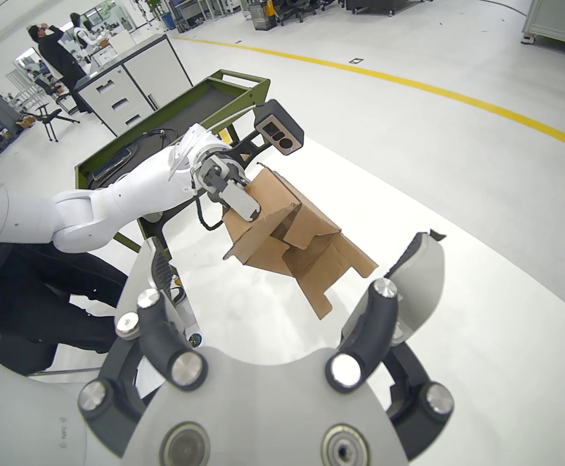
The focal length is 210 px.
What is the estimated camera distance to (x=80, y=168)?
2.452 feet

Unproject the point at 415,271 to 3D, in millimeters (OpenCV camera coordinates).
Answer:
(55, 20, 81)

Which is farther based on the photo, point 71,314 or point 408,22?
point 408,22

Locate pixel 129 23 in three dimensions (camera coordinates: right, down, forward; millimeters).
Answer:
(-2858, -3873, 3859)

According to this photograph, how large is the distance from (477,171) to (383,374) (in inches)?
52.01

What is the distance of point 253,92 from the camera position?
68.2cm

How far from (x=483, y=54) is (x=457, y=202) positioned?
5.446ft

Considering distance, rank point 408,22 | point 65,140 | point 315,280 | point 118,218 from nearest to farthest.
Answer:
point 315,280 < point 118,218 < point 408,22 < point 65,140

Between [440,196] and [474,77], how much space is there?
4.022 ft

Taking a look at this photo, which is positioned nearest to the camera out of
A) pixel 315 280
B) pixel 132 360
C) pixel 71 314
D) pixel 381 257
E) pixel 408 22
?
pixel 132 360

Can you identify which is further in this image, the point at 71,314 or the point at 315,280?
the point at 71,314

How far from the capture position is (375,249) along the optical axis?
472 millimetres

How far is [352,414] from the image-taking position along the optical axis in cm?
5.0

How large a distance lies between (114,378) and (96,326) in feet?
3.035

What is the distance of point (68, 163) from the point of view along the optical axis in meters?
2.242

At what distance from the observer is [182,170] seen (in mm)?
328

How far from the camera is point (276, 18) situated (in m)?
2.938

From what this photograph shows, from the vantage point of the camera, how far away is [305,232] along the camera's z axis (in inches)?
8.40

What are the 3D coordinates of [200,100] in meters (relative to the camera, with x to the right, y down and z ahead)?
(-0.306, -0.485, 0.850)

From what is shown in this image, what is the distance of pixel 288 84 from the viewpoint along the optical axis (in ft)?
6.911

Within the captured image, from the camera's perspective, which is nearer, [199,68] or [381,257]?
[381,257]

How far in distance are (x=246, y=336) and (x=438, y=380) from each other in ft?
1.198

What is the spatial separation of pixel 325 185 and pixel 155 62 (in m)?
1.385
